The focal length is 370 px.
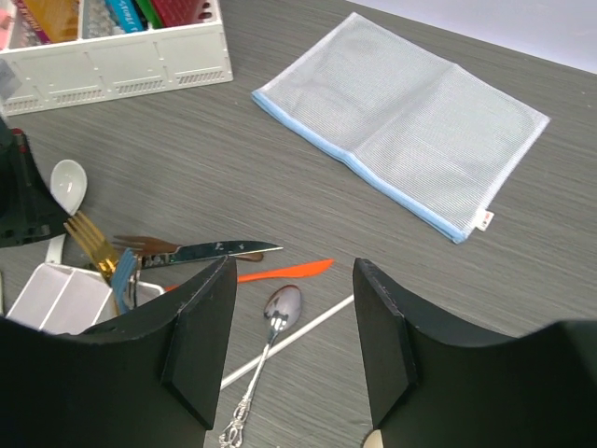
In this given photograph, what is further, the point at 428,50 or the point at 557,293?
the point at 428,50

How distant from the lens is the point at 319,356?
0.355 m

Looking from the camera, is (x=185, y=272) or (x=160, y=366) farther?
(x=185, y=272)

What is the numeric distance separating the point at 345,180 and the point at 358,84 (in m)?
0.155

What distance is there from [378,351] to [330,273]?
0.284 m

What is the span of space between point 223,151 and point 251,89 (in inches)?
4.25

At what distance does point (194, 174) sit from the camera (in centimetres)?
44.0

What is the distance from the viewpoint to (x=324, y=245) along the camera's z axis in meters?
0.404

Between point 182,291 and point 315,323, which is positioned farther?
point 315,323

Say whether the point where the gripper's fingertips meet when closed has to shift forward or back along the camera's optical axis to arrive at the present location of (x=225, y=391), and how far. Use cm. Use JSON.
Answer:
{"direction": "forward", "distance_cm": 19.1}

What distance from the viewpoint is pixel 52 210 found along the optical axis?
336 mm

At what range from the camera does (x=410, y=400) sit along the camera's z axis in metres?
0.076

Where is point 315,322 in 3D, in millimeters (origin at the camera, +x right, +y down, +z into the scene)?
(16, 99, 366)

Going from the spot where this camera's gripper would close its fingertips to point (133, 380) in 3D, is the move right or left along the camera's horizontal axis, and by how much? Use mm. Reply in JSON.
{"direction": "left", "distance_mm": 25}

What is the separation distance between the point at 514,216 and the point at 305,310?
10.48 inches

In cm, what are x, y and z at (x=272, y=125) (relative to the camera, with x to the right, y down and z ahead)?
(-3.5, -12.7, 47.2)

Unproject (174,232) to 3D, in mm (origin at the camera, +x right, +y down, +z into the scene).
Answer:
(-140, 10, 408)

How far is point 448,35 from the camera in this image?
0.548m

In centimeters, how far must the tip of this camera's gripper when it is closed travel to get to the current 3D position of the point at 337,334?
23.6

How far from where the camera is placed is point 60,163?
1.432ft

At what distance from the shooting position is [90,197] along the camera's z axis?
0.426m

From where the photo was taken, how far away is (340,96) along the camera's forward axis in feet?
1.605

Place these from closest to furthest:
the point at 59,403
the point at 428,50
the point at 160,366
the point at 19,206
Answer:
the point at 59,403 → the point at 160,366 → the point at 19,206 → the point at 428,50

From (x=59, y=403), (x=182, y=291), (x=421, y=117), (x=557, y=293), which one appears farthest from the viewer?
(x=421, y=117)

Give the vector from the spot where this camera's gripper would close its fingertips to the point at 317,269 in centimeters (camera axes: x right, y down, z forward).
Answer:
(2.2, 3.1, 24.2)

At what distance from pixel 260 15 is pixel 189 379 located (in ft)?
1.957

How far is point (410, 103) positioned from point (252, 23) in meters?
0.273
